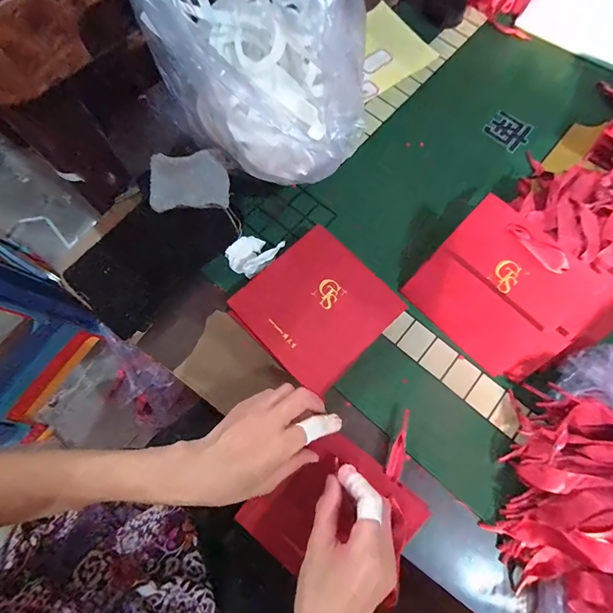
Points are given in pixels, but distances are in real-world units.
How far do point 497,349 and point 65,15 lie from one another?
506mm

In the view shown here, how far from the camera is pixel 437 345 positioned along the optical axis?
405 mm

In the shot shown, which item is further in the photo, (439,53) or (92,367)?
(92,367)

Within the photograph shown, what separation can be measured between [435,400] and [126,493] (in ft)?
1.021

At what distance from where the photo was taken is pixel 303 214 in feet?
1.458

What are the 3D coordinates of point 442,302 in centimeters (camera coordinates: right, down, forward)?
(15.2, -0.4, 39.3)

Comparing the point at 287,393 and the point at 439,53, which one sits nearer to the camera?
the point at 287,393

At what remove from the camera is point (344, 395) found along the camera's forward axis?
1.247 feet

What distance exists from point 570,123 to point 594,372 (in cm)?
36.5

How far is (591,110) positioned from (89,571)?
2.764ft

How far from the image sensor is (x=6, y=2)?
26.0 centimetres

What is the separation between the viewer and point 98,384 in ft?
2.888

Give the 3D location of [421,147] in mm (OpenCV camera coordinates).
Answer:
(154, -213, 471)

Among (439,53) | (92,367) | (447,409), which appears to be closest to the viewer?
(447,409)

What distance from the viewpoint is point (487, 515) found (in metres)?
0.352

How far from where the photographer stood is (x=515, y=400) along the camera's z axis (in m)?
0.381

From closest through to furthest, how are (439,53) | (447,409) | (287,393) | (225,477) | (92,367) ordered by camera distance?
(225,477)
(287,393)
(447,409)
(439,53)
(92,367)

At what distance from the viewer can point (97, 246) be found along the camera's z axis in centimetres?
40.8

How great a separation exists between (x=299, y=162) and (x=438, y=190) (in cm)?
20.8

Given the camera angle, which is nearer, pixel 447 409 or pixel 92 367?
pixel 447 409

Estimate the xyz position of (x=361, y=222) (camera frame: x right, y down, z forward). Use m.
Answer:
(0.071, -0.107, 0.449)

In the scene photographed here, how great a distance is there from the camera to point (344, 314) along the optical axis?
0.383 meters

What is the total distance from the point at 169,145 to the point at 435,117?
0.364 m
